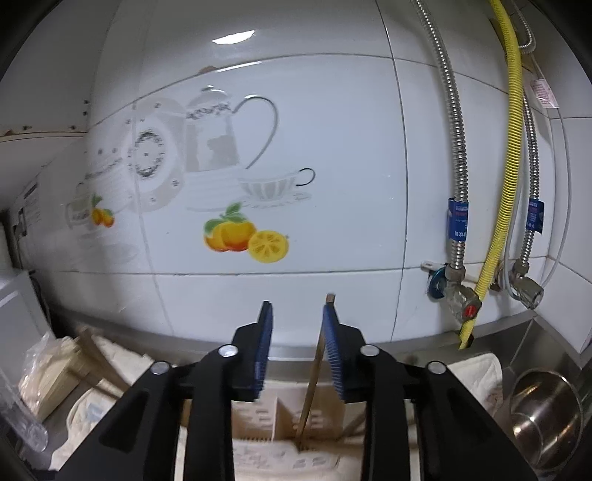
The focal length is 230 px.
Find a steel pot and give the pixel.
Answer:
[547,411]

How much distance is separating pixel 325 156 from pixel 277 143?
51mm

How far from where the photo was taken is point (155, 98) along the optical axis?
201mm

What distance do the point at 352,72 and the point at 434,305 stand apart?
301mm

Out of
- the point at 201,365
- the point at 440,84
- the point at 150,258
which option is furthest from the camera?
the point at 150,258

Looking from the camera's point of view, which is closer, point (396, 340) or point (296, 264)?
point (296, 264)

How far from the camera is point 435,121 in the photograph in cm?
18.8

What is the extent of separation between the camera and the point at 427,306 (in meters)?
0.260

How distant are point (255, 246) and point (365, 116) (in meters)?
0.186

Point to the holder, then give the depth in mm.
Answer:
[292, 418], 205 mm

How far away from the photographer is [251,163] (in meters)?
0.224

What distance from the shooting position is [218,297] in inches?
11.04

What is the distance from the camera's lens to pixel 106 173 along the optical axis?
0.775ft

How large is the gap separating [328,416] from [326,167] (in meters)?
0.263

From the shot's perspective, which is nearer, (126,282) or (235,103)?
(235,103)

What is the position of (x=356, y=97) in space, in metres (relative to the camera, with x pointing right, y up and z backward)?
(0.063, 0.160, -0.192)

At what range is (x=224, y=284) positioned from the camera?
0.895 ft

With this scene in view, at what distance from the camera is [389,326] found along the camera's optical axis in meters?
0.274

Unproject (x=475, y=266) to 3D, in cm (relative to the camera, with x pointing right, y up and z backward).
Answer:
(24.2, -1.9, -23.5)
